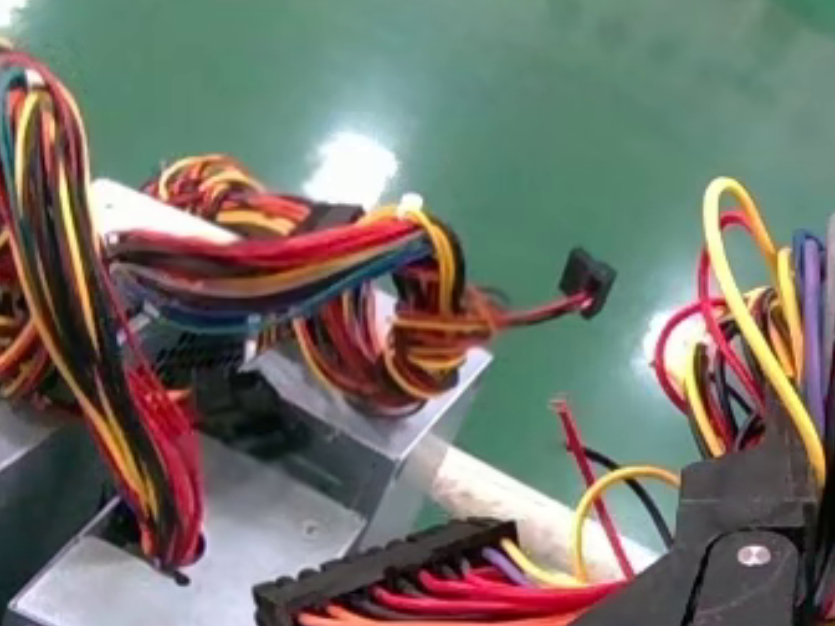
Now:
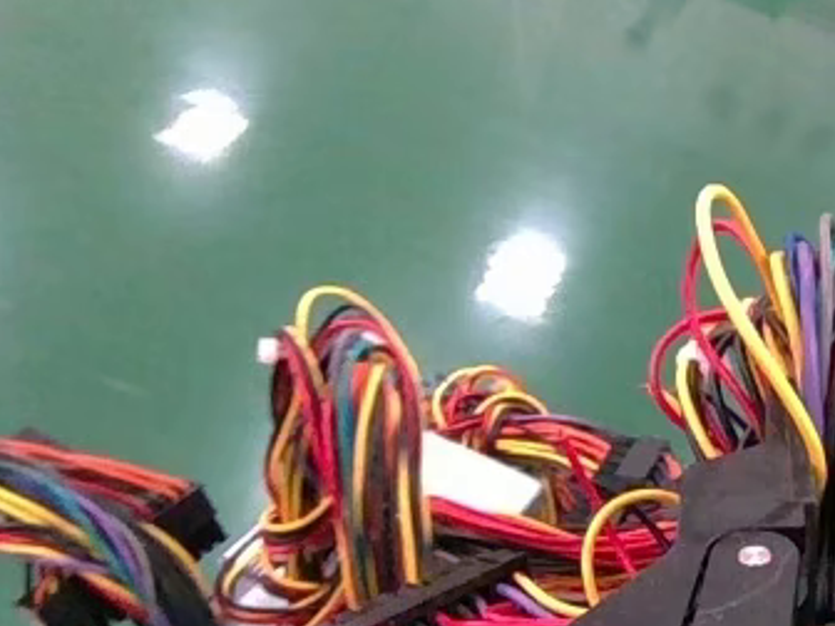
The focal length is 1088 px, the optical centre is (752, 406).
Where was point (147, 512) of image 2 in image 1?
out of view
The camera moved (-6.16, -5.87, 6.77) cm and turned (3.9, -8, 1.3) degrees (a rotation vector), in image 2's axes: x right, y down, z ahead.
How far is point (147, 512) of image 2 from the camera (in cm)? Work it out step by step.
Match in image 1: out of view, so can't triangulate
Estimated depth ≈ 29.3 cm
